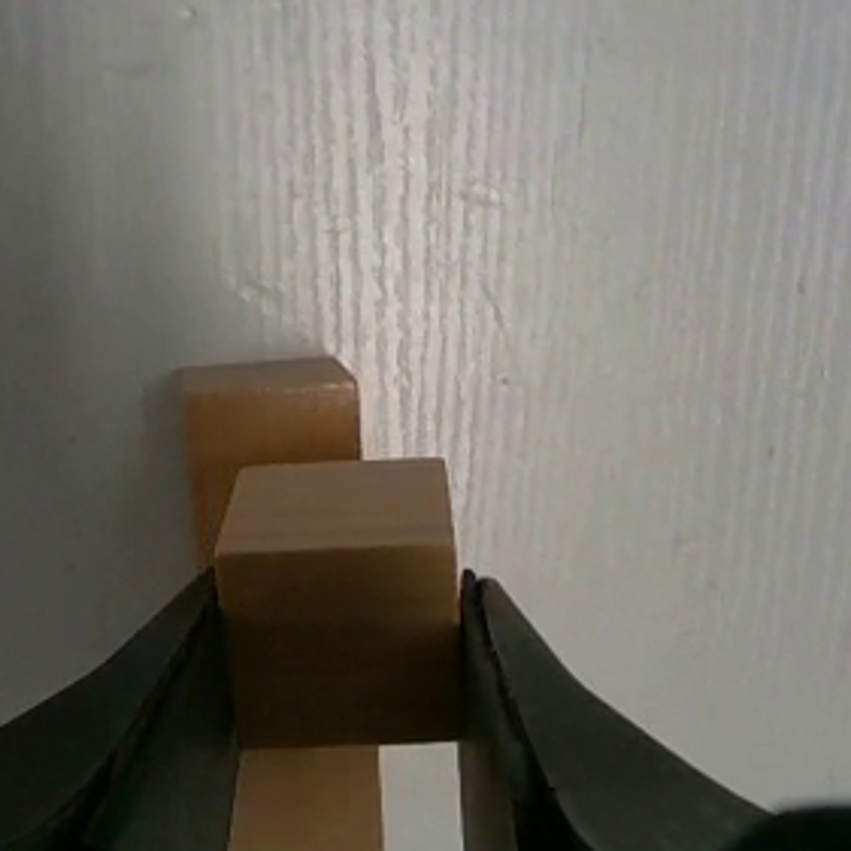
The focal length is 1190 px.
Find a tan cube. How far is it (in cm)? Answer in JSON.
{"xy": [337, 552], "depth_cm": 11.7}
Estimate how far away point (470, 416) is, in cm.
19.5
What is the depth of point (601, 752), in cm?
8.9
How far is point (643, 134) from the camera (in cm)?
19.1
